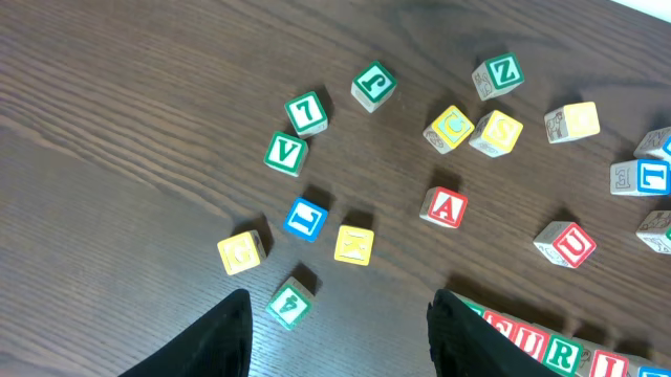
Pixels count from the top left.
How far is the red-lettered wooden cube at (444, 207) in front of your fingers, counting only the direction they point, in millimeters?

roughly 191 millimetres

Under 200 millimetres from my fingertips to the yellow-topped cube at (451, 129)? Answer yes or no.

no

Measured only along the gripper's pointing direction, how far away from the fingertips is the yellow cube at (354, 237), in millimeters?

roughly 176 millimetres

Could you tell me how far to the left or right the yellow cube at (354, 237) is from the fingers, in millimeters?

right: 15 millimetres

